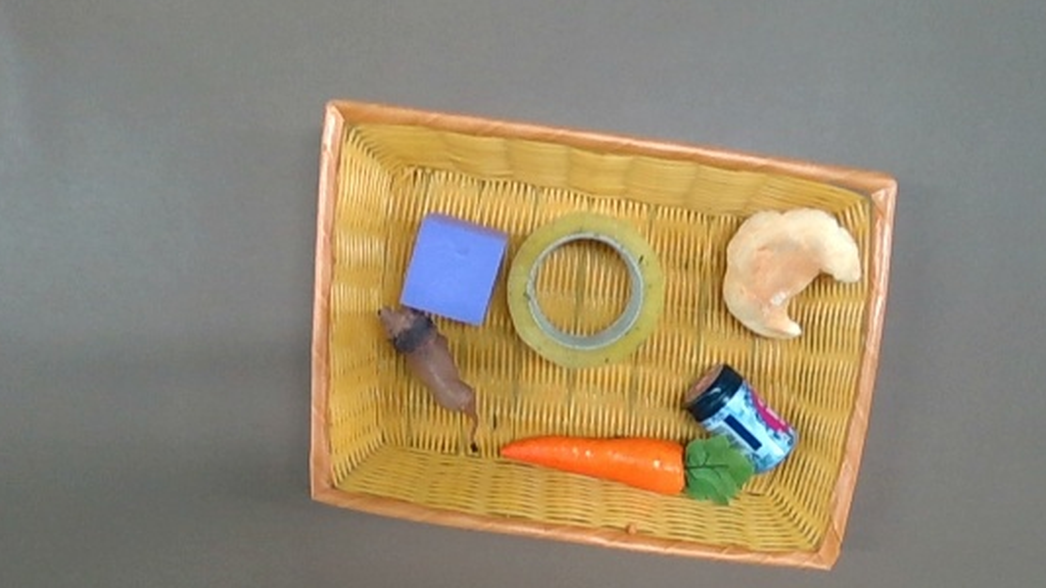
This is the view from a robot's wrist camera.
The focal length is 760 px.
> On a crowded shelf, which would be easier to squeeze into a gap, the yellow basket seen at (394, 455) or the tape?
The tape.
> On a crowded shelf, which would be easier to squeeze into a gap, the tape or the yellow basket seen at (394, 455)?
The tape.
